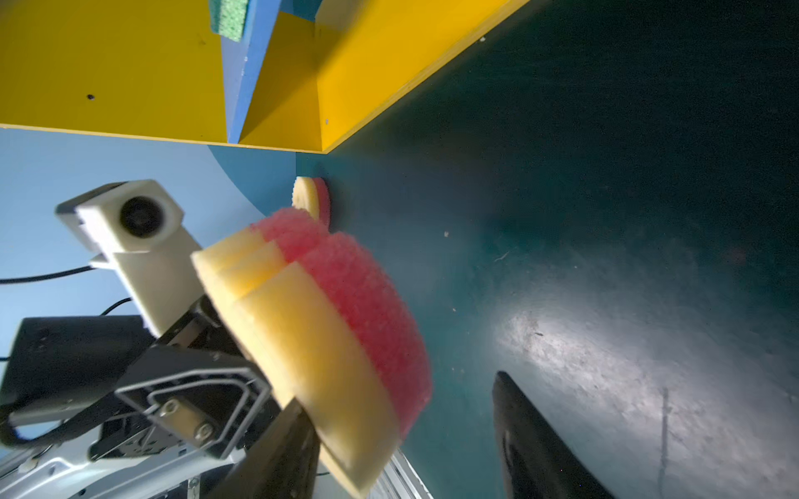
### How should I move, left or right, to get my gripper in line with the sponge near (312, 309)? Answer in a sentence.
Relative to the gripper, the sponge near (312, 309) is on the left.

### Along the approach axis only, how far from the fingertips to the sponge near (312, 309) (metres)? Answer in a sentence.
Projected onto the approach axis, the distance from the fingertips to the sponge near (312, 309) comes to 0.007 m.

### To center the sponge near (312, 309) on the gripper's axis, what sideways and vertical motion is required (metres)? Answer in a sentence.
To center the sponge near (312, 309) on the tool axis, the gripper moves 0.027 m to the left and 0.026 m up.

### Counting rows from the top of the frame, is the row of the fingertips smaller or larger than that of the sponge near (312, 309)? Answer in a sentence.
The row number is larger for the fingertips.

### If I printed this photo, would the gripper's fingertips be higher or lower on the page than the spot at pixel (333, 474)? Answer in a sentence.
The gripper's fingertips are higher in the photo.

